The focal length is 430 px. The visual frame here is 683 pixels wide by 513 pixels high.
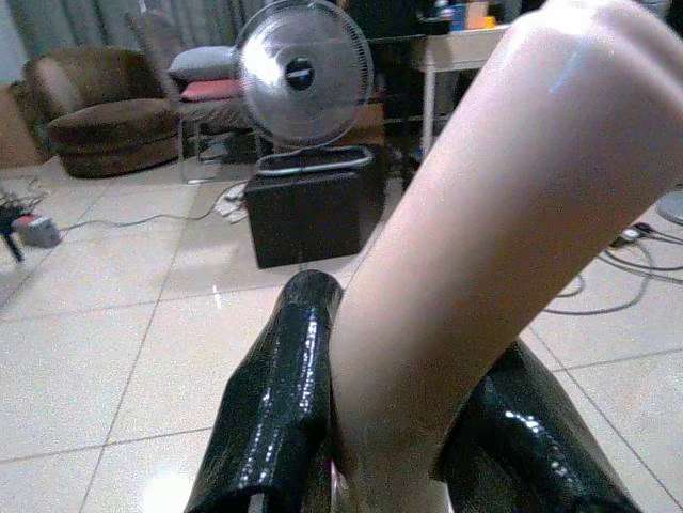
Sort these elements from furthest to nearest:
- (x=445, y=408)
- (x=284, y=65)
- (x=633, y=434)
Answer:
(x=284, y=65) > (x=633, y=434) > (x=445, y=408)

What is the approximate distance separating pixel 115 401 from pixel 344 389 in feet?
3.727

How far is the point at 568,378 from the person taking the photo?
0.969m

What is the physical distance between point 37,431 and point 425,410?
1.190 m

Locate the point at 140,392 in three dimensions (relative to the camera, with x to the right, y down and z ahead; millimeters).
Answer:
(-477, 337, 1030)

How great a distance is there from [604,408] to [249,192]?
1.065 m

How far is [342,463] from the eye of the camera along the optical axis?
6.7 centimetres

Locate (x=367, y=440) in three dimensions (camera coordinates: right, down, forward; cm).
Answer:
(0.4, 2.8, 6.4)

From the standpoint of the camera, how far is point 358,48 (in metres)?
1.305

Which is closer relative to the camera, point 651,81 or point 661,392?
point 651,81

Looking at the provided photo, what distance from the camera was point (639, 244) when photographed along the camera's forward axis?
1.398 meters

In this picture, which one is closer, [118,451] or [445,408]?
[445,408]

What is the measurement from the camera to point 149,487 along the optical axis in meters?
0.827

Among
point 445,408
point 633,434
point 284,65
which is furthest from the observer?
point 284,65

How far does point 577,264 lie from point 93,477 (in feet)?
3.416

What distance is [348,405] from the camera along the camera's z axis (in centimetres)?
6.4

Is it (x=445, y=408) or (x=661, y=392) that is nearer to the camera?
(x=445, y=408)

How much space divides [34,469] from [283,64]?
1172mm

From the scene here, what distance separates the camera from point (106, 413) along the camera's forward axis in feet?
3.233

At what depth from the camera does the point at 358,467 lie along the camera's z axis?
0.066 m

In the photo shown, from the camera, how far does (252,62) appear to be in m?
1.295

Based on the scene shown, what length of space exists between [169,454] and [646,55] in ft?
3.318

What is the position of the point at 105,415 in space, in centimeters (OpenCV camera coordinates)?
(-53.5, 37.2, 98.3)
